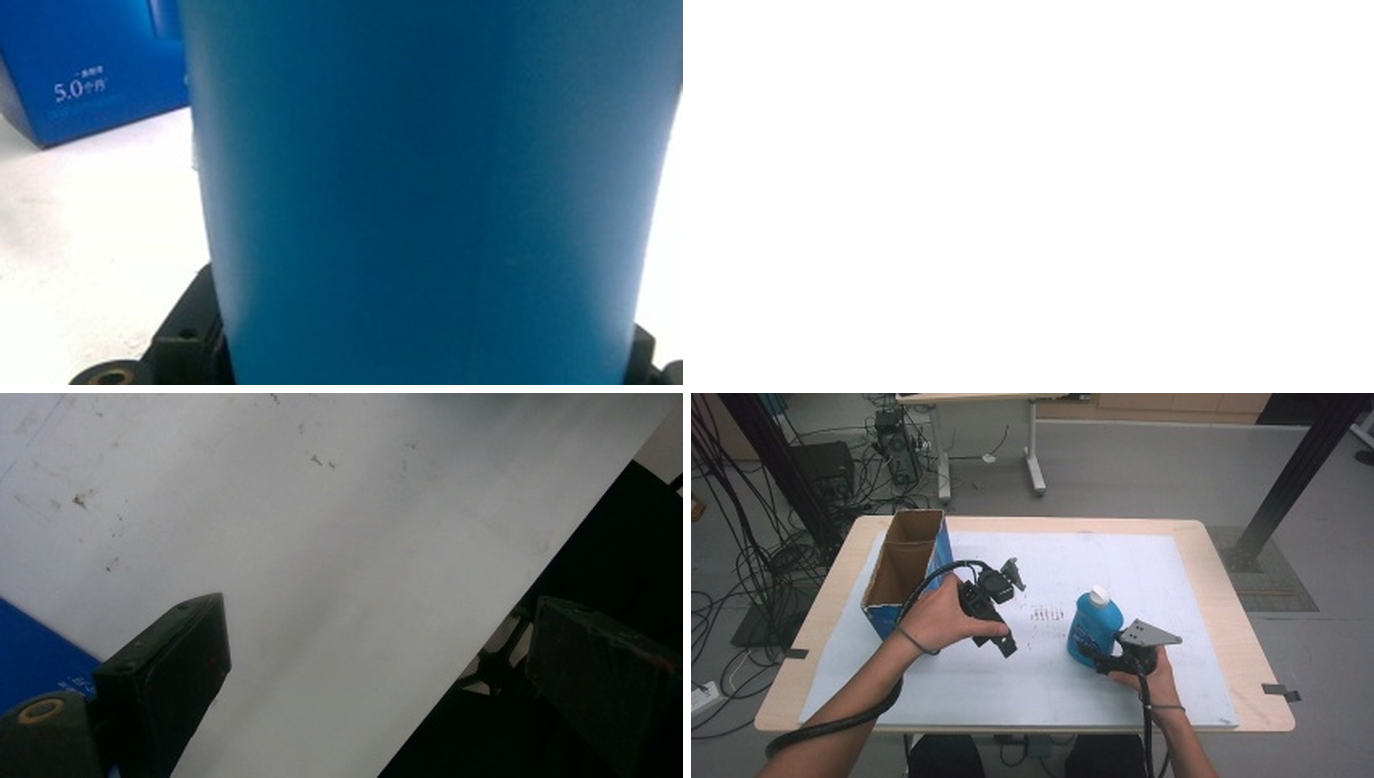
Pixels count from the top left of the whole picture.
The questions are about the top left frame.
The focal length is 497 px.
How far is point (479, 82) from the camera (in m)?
0.039
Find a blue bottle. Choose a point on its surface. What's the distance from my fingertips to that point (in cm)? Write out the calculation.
Where the fingertips would meet: at (371, 291), depth ≈ 11.2 cm
Blue bottle: at (442, 217), depth ≈ 4.5 cm
Forward = object depth - fingertip depth = 4.5 - 11.2 = -6.7 cm
Right of the fingertips ≈ 0.1 cm
Down from the fingertips ≈ -1.1 cm
Straight-line distance = sqrt(forward^2 + right^2 + down^2) = sqrt((-6.7)^2 + 0.1^2 + (-1.1)^2) = 6.8 cm
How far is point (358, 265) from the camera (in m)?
0.049
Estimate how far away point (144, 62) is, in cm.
39.0
